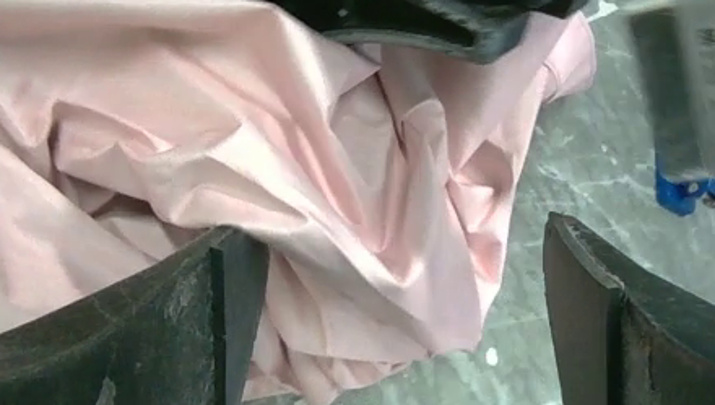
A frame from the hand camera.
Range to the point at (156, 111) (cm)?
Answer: 16 cm.
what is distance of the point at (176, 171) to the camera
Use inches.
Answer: 6 in.
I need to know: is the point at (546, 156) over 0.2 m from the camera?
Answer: Yep.
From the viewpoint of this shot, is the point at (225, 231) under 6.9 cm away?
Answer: Nope.
